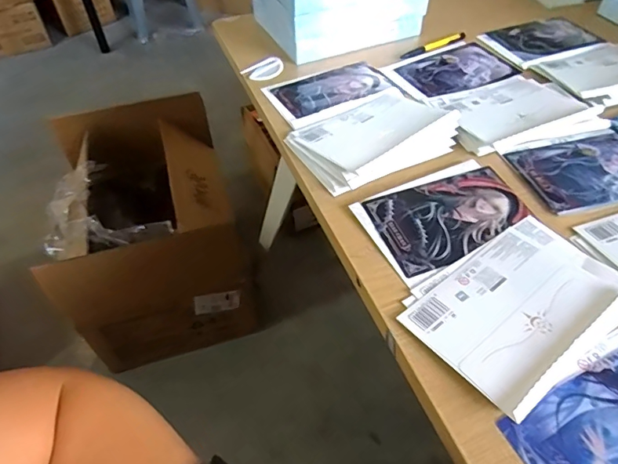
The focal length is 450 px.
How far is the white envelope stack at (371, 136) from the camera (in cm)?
58.3
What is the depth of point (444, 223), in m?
0.497
